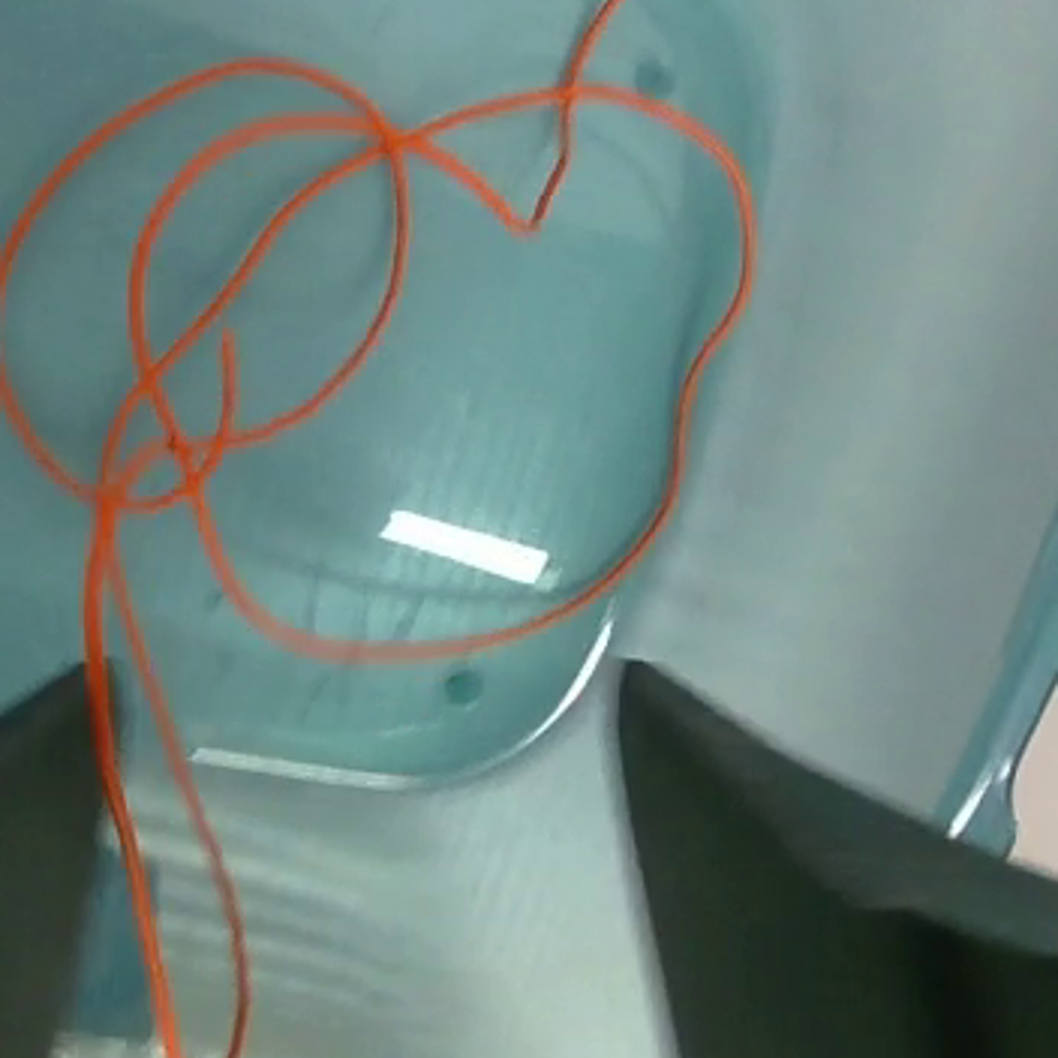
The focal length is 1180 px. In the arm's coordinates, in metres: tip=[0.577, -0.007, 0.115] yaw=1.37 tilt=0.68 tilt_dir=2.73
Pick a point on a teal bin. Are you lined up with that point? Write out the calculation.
Teal bin: pixel (990, 49)
Going straight down, the gripper lands at: (289, 533)
Gap right in the picture ≈ 0.142 m
Gap up in the picture ≈ 0.096 m
Picture right, in the arm's axes = (cos(yaw), sin(yaw)) = (cos(1.37), sin(1.37)) = (0.199, 0.980)
Picture up, in the arm's axes = (-sin(yaw), cos(yaw)) = (-0.980, 0.199)
Move = gap right × picture right + gap up × picture up = 0.142 × (0.199, 0.980) + 0.096 × (-0.980, 0.199) = (-0.066, 0.158) m
Goal = tip + move = (0.577, -0.007) + (-0.066, 0.158) = (0.511, 0.151) m
Length of the move = √((-0.066)² + 0.158²) = 0.171 m
Lined up (within 0.02 m)? 0.171 ≥ 0.02, so no
